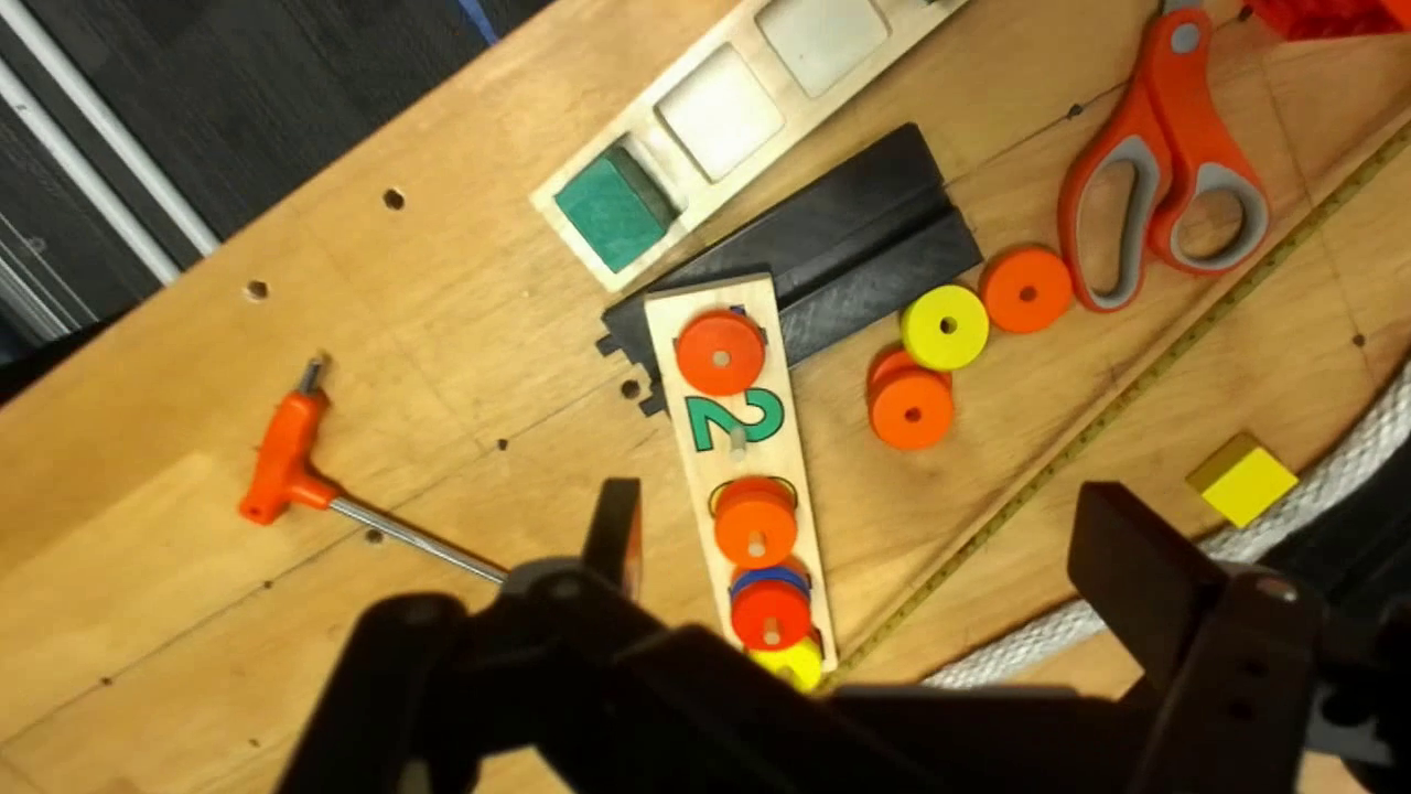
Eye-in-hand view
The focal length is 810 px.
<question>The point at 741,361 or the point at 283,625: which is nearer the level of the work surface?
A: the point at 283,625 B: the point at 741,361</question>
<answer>A</answer>
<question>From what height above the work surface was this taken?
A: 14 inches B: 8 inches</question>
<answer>A</answer>
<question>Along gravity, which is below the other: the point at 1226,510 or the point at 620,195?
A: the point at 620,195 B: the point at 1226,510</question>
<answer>B</answer>
